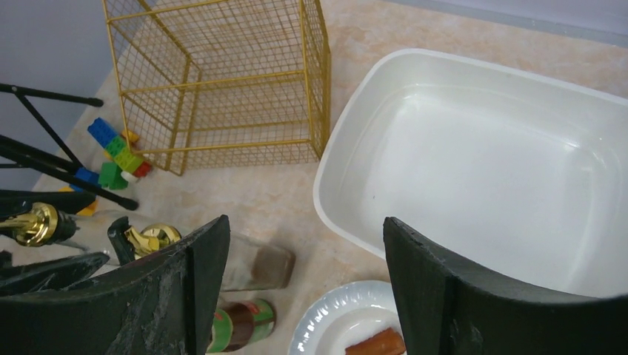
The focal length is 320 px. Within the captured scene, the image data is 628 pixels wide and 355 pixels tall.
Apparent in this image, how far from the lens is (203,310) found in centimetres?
11.1

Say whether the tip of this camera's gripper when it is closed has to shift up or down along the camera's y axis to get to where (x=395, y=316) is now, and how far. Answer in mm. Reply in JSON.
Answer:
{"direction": "down", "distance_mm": 146}

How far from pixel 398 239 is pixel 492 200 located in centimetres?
36.3

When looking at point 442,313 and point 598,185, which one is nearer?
point 442,313

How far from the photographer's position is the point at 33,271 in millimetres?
241

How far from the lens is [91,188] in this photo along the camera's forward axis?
0.486 metres

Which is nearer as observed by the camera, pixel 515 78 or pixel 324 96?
pixel 515 78

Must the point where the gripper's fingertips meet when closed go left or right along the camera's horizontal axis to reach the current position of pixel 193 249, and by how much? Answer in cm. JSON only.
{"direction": "left", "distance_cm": 3.5}

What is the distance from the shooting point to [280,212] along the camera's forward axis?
0.486 meters

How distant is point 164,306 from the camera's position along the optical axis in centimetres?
8.3

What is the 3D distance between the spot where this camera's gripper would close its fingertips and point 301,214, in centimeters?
33.1

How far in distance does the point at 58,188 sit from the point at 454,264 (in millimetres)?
725

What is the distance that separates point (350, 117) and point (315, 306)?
250 millimetres

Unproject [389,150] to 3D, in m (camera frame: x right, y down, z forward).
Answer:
(0.112, -0.043, 0.476)

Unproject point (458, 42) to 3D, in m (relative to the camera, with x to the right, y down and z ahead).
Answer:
(0.231, -0.220, 0.508)

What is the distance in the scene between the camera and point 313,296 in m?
0.438

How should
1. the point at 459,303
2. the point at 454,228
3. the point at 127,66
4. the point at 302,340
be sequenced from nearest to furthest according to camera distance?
the point at 459,303
the point at 302,340
the point at 454,228
the point at 127,66

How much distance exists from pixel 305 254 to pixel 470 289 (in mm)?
400

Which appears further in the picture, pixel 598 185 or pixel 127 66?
pixel 127 66

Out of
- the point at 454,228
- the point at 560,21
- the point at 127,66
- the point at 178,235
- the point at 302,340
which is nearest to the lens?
the point at 178,235

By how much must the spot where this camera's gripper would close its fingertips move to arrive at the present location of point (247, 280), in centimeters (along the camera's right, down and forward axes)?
(-6.4, 8.3, 17.7)

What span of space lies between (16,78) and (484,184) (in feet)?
2.542

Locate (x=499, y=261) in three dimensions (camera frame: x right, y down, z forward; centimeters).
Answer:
(23.3, 10.3, 40.0)

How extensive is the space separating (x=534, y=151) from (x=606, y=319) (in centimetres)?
47.3

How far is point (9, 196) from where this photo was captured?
289mm

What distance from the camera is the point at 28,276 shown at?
0.238 meters

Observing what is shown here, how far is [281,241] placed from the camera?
18.57 inches
